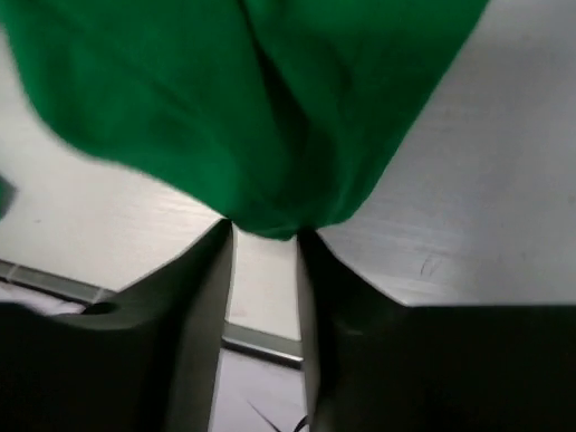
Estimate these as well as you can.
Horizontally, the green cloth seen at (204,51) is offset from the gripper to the left.
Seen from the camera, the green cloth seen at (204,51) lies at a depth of 10cm.
